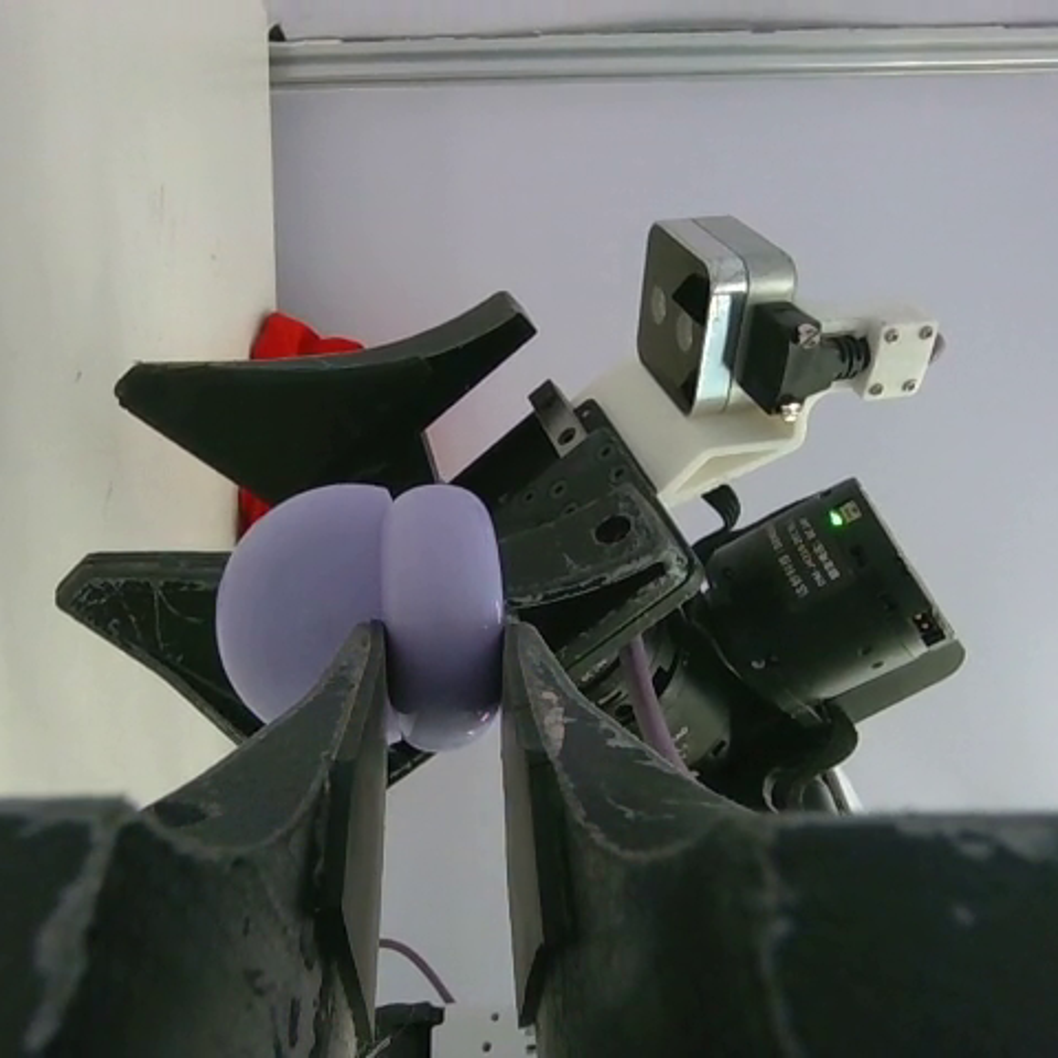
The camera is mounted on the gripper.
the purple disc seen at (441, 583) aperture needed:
0.8 inches.
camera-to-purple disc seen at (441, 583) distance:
5.5 inches.
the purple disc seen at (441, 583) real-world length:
1.8 inches.
